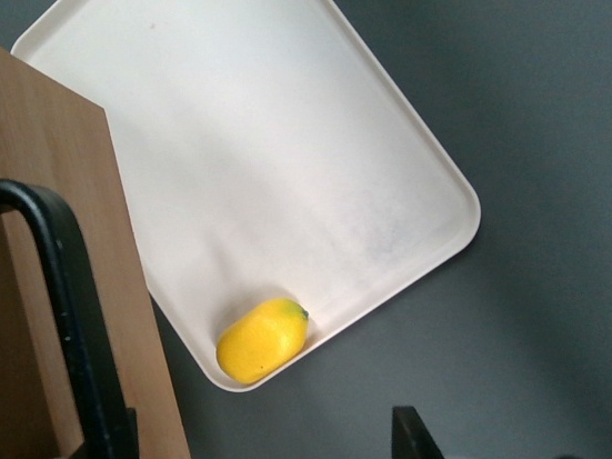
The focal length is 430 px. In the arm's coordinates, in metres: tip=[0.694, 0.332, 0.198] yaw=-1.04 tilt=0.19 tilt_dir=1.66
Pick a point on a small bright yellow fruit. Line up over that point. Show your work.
Small bright yellow fruit: at (264, 339)
Going straight down, the gripper lands at: (321, 318)
Gap right in the image ≈ -0.039 m
Gap up in the image ≈ -0.009 m
Image right, in the arm's axes = (cos(yaw), sin(yaw)) = (cos(-1.04), sin(-1.04)) = (0.506, -0.862)
Image up, in the arm's axes = (-sin(yaw), cos(yaw)) = (0.862, 0.506)
Move = gap right · image right + gap up · image up = -0.039 · (0.506, -0.862) + (-0.009) · (0.862, 0.506) = (-0.027, 0.029) m
New position = tip + move = (0.694, 0.332) + (-0.027, 0.029) = (0.667, 0.361) m
Length of the move = √((-0.027)² + 0.029²) = 0.040 m
Already lined up (within 0.02 m)? 0.040 ≥ 0.02, so no
